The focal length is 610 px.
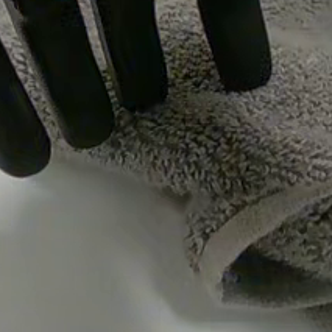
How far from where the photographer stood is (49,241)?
0.602 ft

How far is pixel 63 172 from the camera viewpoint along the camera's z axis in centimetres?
20.3

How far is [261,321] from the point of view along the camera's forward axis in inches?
6.38

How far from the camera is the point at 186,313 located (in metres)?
0.17

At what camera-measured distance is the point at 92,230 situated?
0.19 meters
